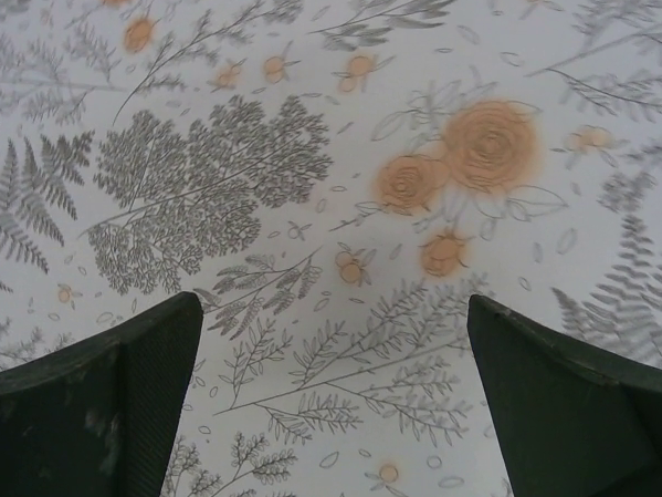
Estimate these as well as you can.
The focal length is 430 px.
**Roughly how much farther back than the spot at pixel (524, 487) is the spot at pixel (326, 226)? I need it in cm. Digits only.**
11.4

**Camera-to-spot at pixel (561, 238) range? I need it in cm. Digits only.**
19.7

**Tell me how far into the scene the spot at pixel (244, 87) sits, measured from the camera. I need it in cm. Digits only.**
24.0

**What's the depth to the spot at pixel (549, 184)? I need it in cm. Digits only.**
20.0

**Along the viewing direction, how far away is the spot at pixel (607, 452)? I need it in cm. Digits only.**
7.6

